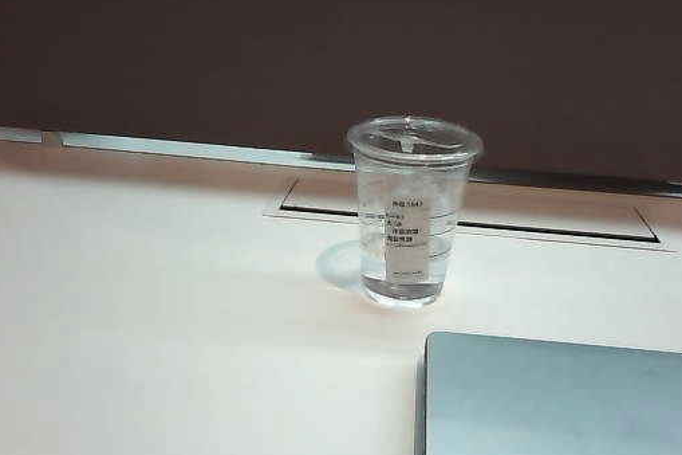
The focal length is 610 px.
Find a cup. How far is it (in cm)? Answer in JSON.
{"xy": [414, 160], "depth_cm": 39.7}
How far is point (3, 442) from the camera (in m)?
0.321
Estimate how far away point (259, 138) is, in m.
0.711
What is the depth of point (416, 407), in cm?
36.0
